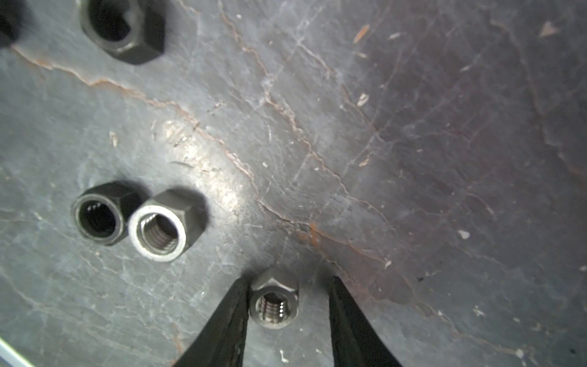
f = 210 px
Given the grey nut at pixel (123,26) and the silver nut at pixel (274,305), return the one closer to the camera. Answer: grey nut
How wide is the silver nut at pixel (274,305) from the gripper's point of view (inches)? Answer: 0.8
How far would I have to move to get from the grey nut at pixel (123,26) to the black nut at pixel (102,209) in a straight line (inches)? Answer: 2.7
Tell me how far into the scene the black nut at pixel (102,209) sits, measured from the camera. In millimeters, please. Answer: 86
